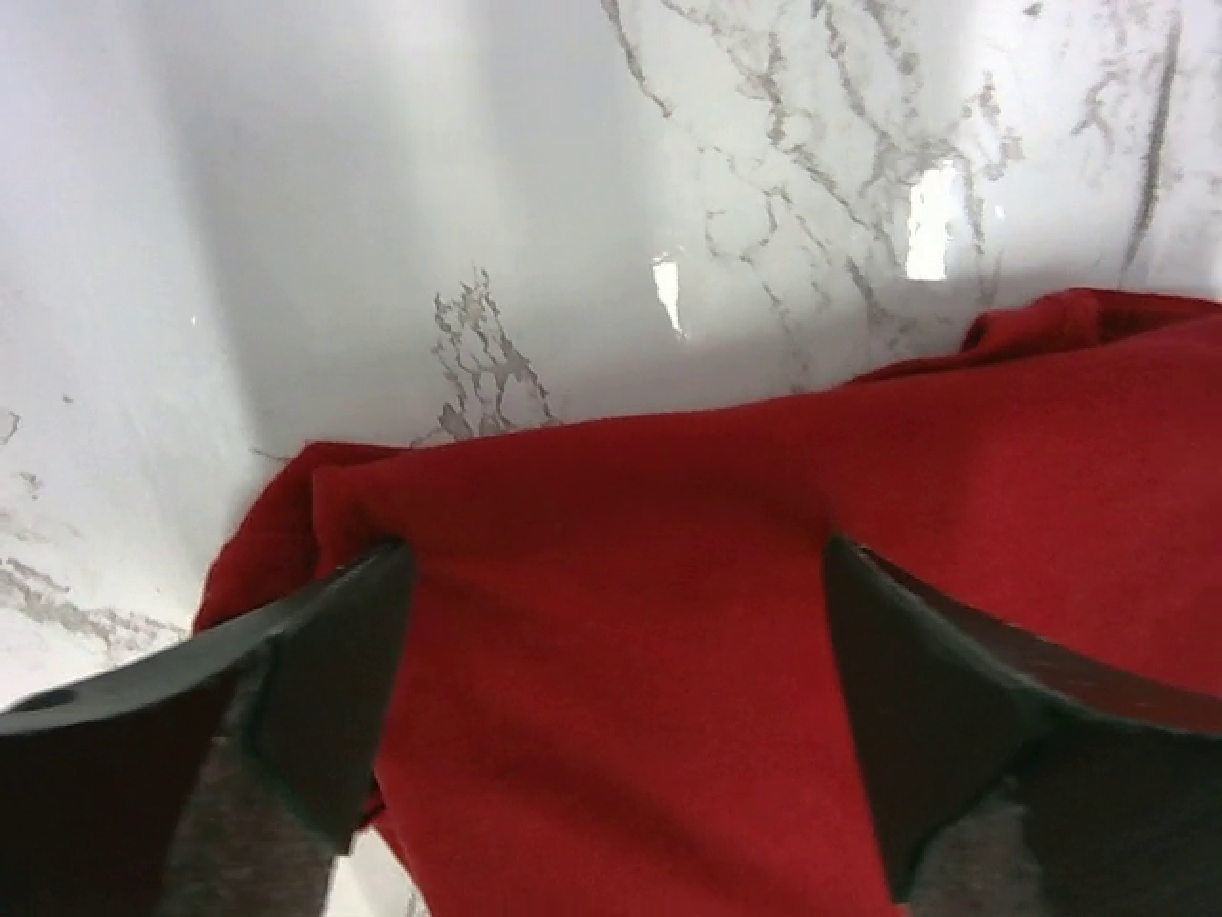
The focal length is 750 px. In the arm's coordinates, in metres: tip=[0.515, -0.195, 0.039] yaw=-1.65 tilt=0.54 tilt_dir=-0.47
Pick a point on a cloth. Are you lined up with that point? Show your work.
Cloth: at (617, 740)
Going straight down, the gripper lands at: (613, 555)
Gap right in the image ≈ 0.001 m
Gap up in the image ≈ -0.047 m
Image right, in the arm's axes = (cos(yaw), sin(yaw)) = (cos(-1.65), sin(-1.65)) = (-0.079, -0.997)
Image up, in the arm's axes = (-sin(yaw), cos(yaw)) = (0.997, -0.079)
Move = gap right × image right + gap up × image up = 0.001 × (-0.079, -0.997) + (-0.047) × (0.997, -0.079) = (-0.047, 0.003) m
Target = tip + move = (0.515, -0.195) + (-0.047, 0.003) = (0.468, -0.192) m
Length of the move = √((-0.047)² + 0.003²) = 0.047 m
Lined up (within 0.02 m)? 0.047 ≥ 0.02, so no
